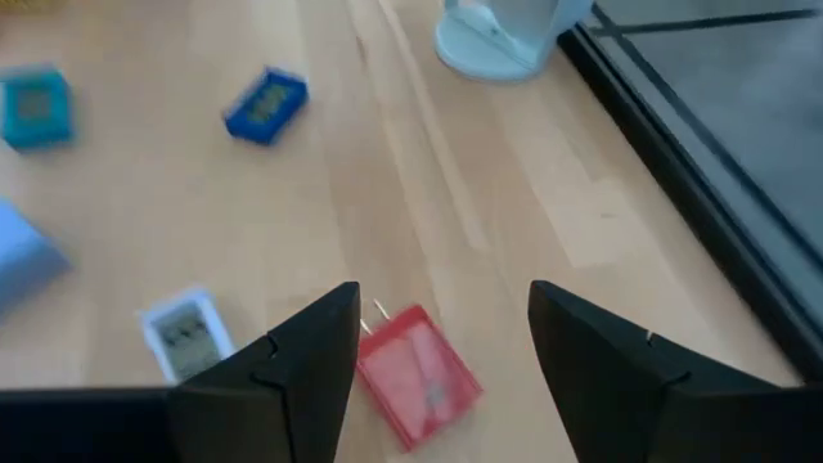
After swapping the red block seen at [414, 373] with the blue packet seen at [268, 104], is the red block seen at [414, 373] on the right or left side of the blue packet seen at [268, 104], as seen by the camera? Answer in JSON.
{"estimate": "left"}
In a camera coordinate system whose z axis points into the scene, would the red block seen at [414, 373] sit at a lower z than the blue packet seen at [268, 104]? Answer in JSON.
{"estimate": "yes"}
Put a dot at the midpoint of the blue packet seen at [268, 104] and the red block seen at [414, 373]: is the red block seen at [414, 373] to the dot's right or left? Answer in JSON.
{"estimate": "right"}
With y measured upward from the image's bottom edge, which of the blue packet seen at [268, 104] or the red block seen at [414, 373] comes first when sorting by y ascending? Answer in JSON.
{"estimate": "the red block"}
